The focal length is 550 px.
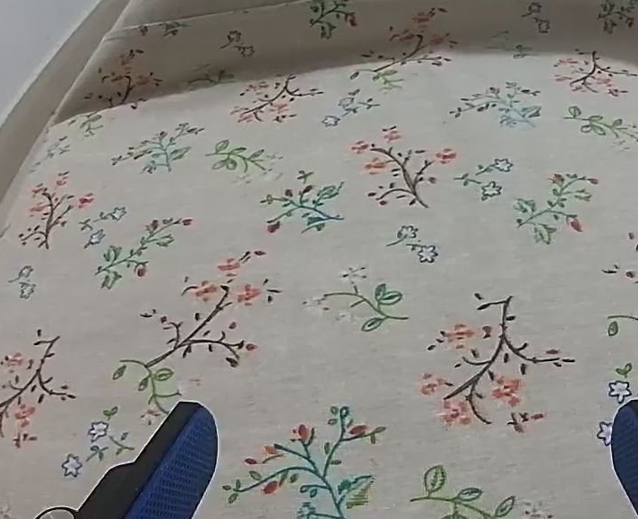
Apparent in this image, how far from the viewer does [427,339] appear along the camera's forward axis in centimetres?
20.2

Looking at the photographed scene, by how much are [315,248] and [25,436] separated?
152 millimetres

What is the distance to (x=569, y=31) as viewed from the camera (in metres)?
0.326

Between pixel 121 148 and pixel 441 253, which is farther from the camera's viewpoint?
pixel 121 148

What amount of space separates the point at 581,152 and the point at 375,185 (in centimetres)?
10.6

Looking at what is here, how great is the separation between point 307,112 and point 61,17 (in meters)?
1.074

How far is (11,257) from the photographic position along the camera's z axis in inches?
10.80

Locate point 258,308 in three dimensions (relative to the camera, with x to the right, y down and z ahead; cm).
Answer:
(-2.5, 2.0, 22.5)

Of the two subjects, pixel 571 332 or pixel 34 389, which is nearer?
pixel 571 332

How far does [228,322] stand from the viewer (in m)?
0.223

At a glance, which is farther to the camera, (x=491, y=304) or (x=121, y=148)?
(x=121, y=148)

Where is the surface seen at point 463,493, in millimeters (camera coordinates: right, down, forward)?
(44, 75, 161)

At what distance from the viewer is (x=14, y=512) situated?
180 millimetres

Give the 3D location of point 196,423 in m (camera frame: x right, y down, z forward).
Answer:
(-0.026, 0.033, 0.108)

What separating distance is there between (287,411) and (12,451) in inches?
4.83

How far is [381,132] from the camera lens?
28.7 cm

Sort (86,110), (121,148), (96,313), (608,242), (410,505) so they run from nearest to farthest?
(410,505)
(608,242)
(96,313)
(121,148)
(86,110)

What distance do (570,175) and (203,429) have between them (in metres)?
0.210

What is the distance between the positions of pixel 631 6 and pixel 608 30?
0.081 ft

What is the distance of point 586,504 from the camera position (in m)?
0.149

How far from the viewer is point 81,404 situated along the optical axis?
0.209 meters

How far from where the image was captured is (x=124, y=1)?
4.448ft

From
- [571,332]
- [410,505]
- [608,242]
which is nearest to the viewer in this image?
[410,505]
